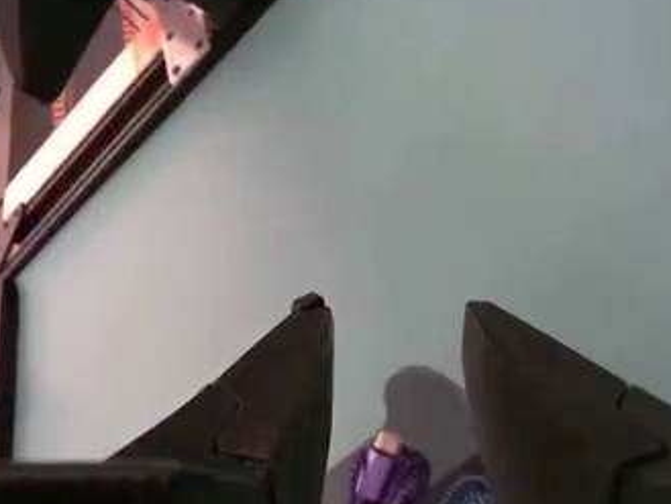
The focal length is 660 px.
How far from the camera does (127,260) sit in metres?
0.56

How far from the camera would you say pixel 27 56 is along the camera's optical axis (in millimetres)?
177

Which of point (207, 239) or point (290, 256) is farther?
point (207, 239)

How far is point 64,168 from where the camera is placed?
0.68 metres

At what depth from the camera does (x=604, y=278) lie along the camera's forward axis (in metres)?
0.29

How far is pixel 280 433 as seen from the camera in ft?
0.21

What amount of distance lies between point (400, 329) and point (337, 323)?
0.149 ft

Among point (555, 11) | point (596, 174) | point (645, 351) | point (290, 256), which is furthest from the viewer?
point (290, 256)

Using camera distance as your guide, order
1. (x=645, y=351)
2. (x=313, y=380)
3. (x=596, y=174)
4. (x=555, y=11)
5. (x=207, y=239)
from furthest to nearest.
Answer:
(x=207, y=239)
(x=555, y=11)
(x=596, y=174)
(x=645, y=351)
(x=313, y=380)

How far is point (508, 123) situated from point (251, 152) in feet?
0.70

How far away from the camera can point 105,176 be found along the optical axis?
0.64 meters

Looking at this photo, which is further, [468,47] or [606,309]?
[468,47]

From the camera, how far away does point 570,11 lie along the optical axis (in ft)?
1.13

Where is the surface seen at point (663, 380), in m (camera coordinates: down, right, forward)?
(0.050, 0.127, 0.257)

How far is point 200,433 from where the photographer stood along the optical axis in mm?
64

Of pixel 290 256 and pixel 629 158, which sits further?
pixel 290 256

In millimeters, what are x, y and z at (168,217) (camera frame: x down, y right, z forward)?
(-29, -136, 538)

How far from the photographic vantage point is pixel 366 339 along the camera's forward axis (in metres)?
0.36

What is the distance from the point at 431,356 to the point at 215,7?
1.182 ft

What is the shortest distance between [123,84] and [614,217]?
51.9 centimetres

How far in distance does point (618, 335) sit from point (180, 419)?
246 mm

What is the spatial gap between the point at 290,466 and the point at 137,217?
53.6 cm

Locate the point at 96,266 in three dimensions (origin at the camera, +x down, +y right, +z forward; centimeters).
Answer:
(1.2, -21.2, 58.9)
